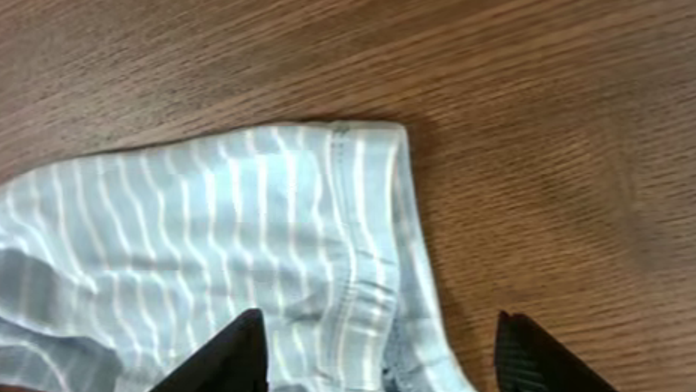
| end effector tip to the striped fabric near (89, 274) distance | 15.9 cm |
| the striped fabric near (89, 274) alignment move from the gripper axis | 12.3 cm to the left, then 5.4 cm down |
